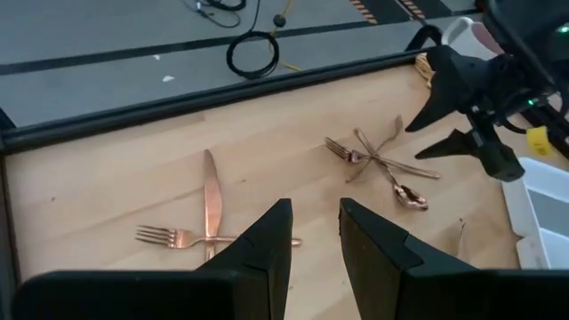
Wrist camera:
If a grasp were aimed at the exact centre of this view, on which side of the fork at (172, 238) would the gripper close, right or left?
right

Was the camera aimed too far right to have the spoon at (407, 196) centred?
no

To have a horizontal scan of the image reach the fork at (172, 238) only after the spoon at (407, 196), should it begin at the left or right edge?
right

